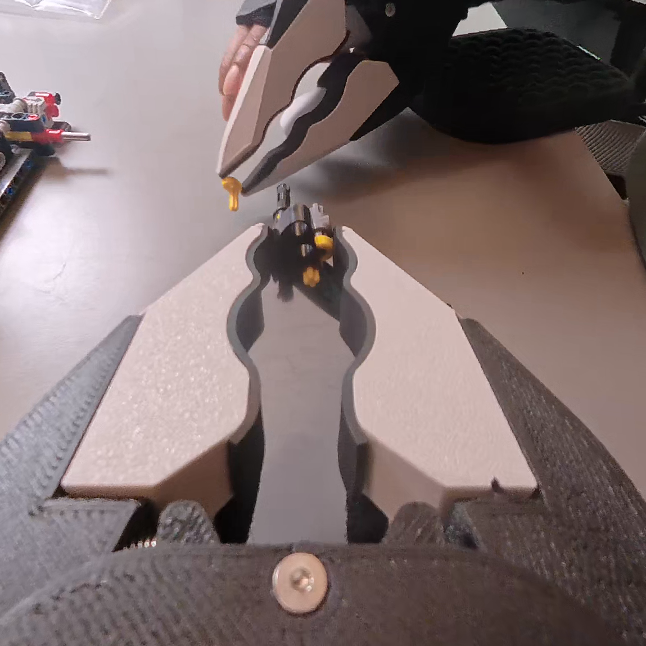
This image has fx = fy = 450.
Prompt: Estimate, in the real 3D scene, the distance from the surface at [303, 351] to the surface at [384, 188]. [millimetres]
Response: Around 123 mm, point to point.

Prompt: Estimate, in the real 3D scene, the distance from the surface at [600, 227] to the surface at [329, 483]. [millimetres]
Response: Around 212 mm, point to point.

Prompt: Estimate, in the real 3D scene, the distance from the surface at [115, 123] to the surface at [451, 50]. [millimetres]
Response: Around 259 mm, point to point.

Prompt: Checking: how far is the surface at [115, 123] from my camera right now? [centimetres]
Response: Depth: 28.1 cm.

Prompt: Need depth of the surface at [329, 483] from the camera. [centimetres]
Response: The surface at [329, 483] sits about 17.0 cm away.

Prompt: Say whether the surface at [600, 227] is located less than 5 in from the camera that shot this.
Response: No.

